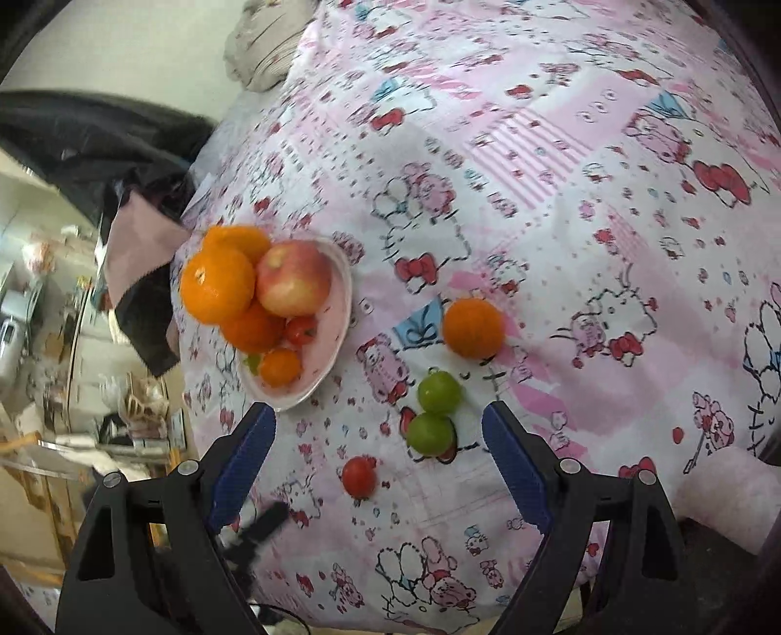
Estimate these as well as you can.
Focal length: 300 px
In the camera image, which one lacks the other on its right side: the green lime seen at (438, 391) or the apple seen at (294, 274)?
The green lime
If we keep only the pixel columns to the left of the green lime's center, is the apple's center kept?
Yes
